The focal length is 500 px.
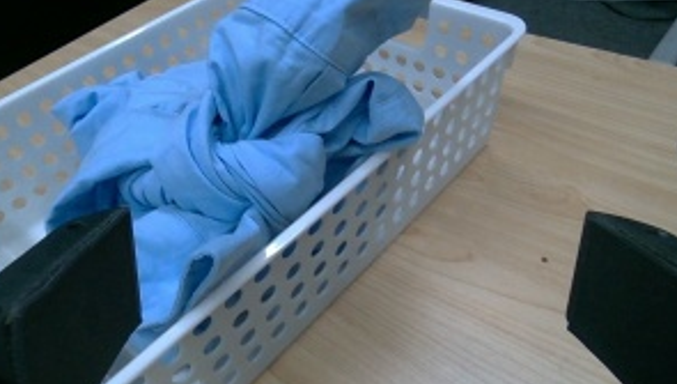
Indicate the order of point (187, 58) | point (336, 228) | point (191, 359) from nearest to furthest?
1. point (191, 359)
2. point (336, 228)
3. point (187, 58)

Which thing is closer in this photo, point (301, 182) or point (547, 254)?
point (301, 182)

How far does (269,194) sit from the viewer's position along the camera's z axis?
0.184m

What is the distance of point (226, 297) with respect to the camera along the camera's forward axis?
17.0 centimetres

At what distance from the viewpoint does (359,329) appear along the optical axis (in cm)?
24.7

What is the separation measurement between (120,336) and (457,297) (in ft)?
0.666

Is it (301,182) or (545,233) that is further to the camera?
(545,233)

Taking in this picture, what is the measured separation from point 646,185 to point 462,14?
14.6cm

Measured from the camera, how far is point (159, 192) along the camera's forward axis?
7.80 inches

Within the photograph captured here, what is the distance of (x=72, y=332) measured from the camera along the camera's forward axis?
0.067 meters

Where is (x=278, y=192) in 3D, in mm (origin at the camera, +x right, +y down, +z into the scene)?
(-22, 0, 185)

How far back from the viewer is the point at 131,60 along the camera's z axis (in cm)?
32.2

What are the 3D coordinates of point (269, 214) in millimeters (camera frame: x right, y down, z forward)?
(-26, 9, 189)

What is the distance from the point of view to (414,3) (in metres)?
0.191

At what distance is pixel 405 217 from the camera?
0.915 feet

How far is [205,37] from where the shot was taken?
358 mm

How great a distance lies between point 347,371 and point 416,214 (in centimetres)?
10.0

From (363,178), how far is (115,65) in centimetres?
20.3

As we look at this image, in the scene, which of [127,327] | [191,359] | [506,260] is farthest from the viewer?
[506,260]

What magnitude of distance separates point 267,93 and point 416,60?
18.0 cm

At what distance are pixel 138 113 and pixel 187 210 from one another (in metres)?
0.061

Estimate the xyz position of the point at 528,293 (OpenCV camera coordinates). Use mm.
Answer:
(95, 51, 256)
